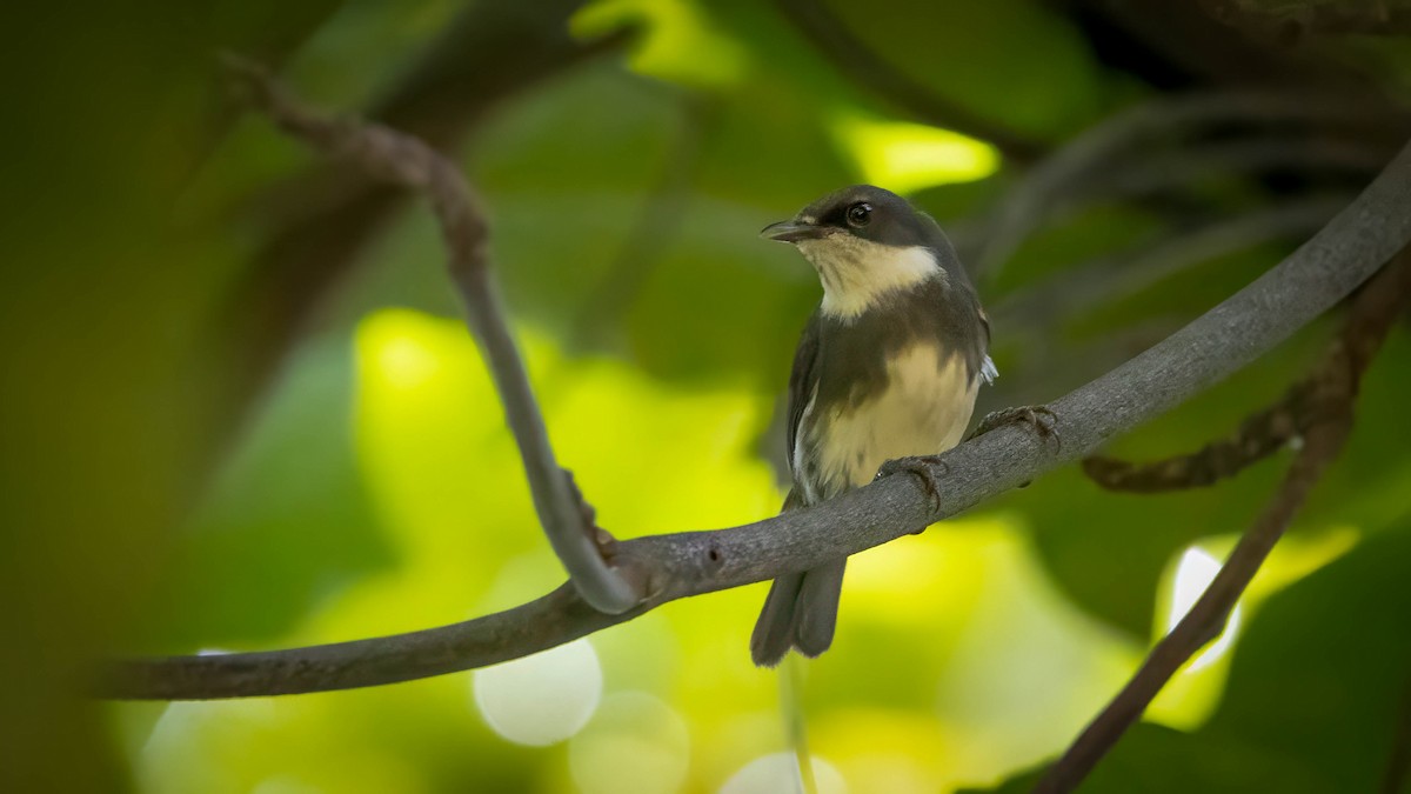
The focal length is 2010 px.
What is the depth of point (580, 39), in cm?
46.3
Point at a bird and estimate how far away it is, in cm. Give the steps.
Location: (868, 377)
Edges: (804, 652), (905, 202)
Apparent size = √((905 - 804)² + (652 - 202)²) = 461 px
Real size ≈ 10.6 cm
Depth = focal length · real size / apparent size = 2010 · 10.6 / 461 = 46.2 cm
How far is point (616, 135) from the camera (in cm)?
49.4
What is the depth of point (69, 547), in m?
0.302
